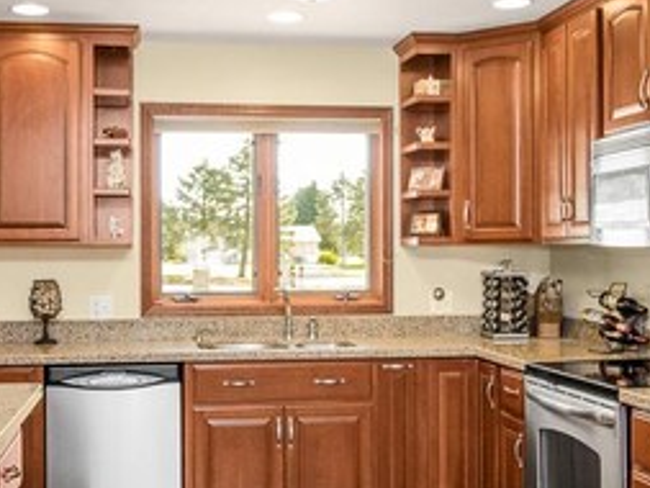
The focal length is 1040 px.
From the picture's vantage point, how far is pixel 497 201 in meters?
4.74

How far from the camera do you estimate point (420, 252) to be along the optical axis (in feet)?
17.1

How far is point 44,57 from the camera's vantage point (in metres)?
4.60

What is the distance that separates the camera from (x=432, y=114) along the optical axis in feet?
16.9

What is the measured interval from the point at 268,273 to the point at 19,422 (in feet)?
8.88

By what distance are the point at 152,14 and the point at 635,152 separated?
2.11 metres

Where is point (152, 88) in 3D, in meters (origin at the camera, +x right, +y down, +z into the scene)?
(-0.82, -0.74, 5.03)

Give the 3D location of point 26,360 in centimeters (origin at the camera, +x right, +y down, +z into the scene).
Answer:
(-123, 48, 427)

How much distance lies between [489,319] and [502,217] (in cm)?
57

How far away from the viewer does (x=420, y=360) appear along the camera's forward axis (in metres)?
4.55

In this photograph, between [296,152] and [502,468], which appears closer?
[502,468]

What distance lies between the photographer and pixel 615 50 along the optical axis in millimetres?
3981

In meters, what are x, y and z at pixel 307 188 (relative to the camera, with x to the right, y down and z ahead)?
(-0.09, -0.27, 5.22)

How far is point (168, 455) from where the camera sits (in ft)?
14.4

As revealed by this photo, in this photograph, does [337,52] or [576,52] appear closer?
[576,52]

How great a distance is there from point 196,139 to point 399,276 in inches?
47.3

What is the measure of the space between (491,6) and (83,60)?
1.78 m

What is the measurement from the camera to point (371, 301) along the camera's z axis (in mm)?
5190

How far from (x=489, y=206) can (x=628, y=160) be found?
1084 millimetres

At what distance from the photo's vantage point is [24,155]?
4563mm

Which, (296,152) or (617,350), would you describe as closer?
(617,350)
